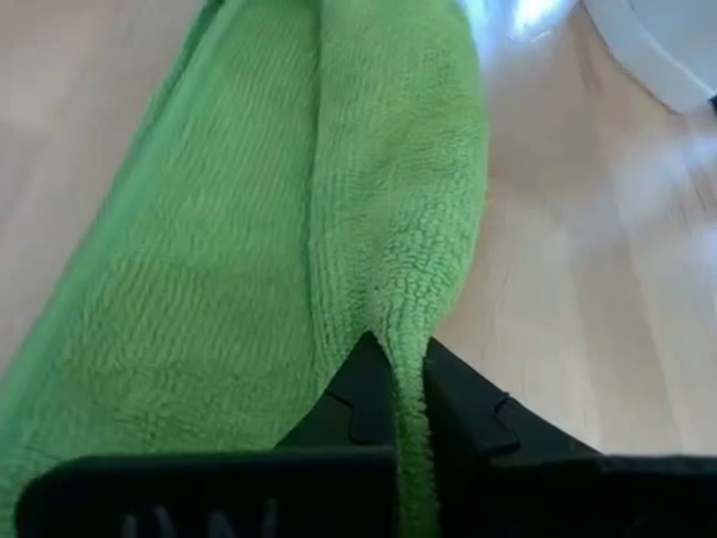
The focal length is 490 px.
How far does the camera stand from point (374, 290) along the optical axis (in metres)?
0.11

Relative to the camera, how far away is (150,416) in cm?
9.9

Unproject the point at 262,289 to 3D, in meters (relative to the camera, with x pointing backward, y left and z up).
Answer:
(-0.124, 0.025, -0.005)

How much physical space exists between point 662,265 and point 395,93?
0.18 meters

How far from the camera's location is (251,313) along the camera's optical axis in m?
0.12

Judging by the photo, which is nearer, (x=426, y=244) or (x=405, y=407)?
(x=405, y=407)

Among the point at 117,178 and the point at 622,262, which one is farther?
the point at 622,262

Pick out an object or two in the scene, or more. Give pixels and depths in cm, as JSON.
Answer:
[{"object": "cloth", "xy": [401, 366], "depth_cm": 8.7}, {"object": "green towel", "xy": [396, 323], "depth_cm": 10.3}]

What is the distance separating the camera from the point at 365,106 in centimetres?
14.4

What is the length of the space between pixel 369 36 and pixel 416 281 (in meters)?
0.09

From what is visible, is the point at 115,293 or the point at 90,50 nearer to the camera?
the point at 115,293

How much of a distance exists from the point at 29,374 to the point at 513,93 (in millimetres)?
238

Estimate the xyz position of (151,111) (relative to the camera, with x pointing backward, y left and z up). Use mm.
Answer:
(-133, 57, 44)

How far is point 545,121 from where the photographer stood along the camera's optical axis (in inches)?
9.89

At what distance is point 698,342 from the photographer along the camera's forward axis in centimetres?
23.2

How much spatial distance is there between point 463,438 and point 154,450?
0.222 feet

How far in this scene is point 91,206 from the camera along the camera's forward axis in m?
0.11

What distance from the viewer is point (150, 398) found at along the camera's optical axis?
101 mm
